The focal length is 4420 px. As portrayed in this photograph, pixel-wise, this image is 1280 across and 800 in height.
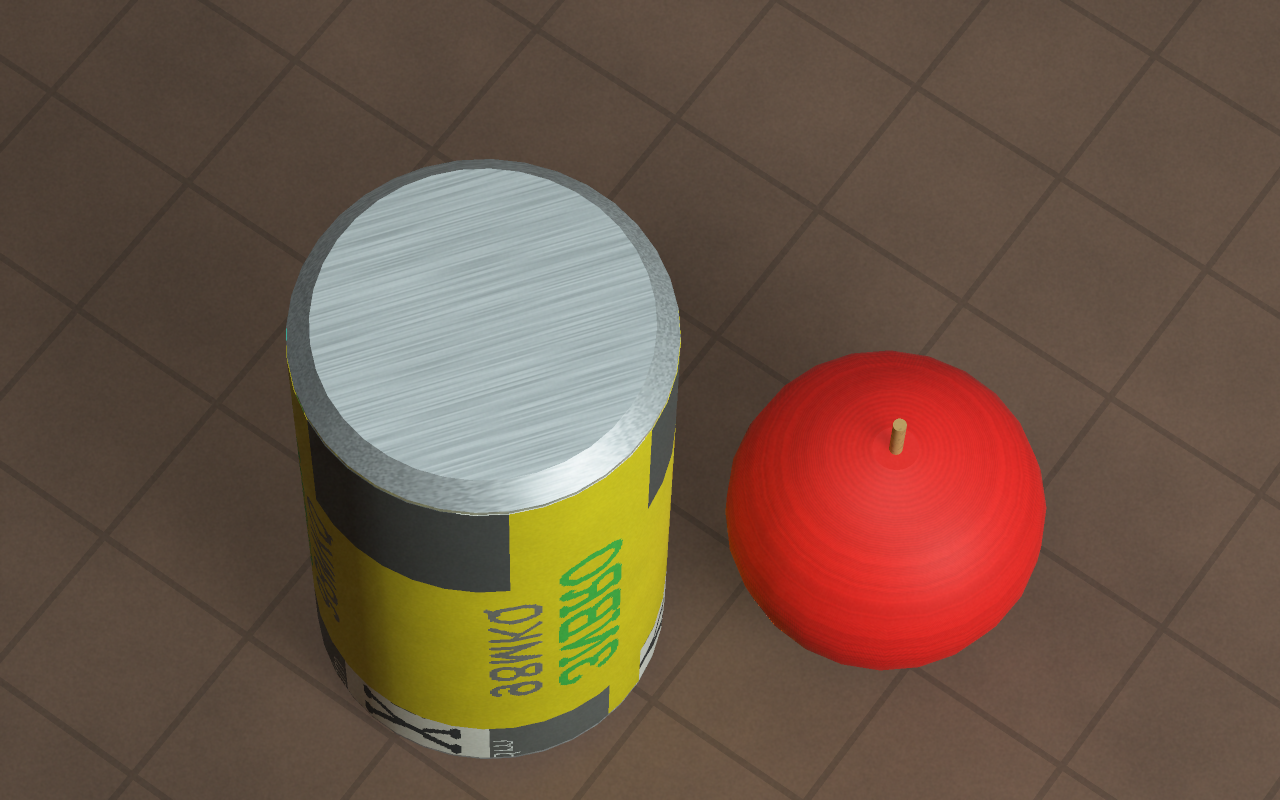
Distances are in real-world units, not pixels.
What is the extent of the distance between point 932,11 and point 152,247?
0.17 metres

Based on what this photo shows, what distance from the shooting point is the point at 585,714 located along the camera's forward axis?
822 mm

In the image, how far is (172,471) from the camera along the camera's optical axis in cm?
85.6

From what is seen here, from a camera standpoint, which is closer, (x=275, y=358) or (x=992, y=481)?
(x=992, y=481)

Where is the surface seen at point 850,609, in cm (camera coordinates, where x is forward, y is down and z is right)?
(80.3, 3.8, 3.8)

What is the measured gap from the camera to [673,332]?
73.8 cm

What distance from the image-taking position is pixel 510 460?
72.4cm

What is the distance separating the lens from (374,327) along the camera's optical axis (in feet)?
2.41

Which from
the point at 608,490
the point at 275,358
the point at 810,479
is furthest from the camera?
the point at 275,358

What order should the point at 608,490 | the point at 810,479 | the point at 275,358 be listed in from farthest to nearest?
1. the point at 275,358
2. the point at 810,479
3. the point at 608,490

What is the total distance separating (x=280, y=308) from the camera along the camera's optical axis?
2.860 ft

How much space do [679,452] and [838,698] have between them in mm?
59

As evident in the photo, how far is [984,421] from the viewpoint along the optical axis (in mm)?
809

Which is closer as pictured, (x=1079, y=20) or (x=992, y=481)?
(x=992, y=481)

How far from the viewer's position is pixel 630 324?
736 millimetres

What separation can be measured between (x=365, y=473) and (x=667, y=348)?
0.179 feet

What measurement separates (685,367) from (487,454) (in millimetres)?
148

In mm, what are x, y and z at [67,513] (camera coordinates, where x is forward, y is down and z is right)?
(852, 22, -110)

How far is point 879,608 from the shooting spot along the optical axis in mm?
802

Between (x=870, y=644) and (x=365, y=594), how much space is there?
3.82 inches

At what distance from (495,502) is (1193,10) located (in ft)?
0.81

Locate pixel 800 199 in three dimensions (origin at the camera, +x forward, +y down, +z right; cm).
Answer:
(88.4, -4.0, 3.2)

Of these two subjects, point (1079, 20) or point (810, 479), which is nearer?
point (810, 479)
